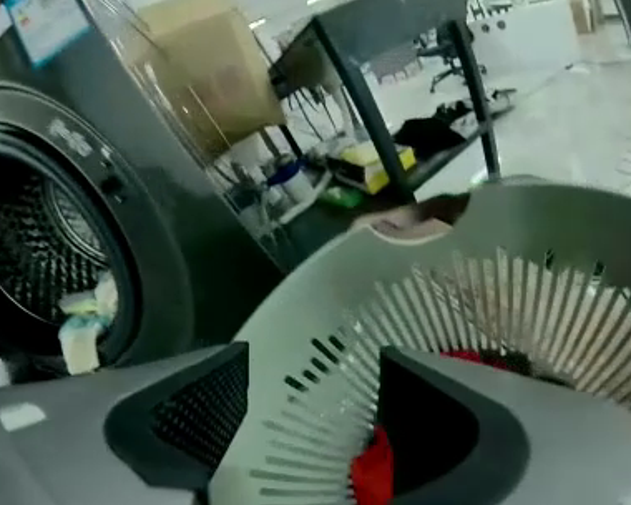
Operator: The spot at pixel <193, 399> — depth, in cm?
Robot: 7.9cm or so.
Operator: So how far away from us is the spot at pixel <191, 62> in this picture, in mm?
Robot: Roughly 587mm.
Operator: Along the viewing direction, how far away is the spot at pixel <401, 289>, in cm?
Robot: Somewhere near 22.8cm.
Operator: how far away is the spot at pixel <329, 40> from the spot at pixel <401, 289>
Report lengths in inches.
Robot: 19.5in
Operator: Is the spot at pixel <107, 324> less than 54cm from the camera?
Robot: yes
